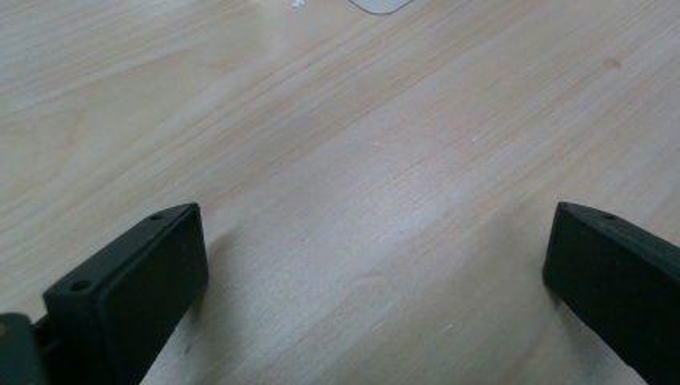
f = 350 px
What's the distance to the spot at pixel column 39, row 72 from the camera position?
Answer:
Its depth is about 0.131 meters.
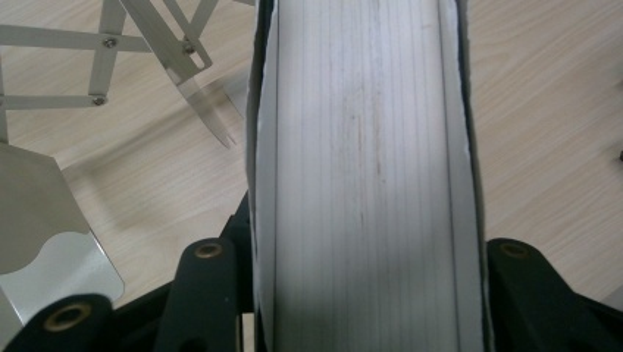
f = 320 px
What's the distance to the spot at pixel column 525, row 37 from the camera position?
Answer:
Its depth is about 0.331 meters.
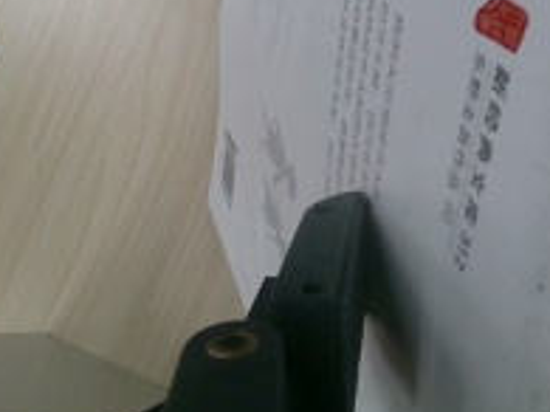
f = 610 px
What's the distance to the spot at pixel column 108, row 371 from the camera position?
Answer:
Its depth is about 0.314 meters.
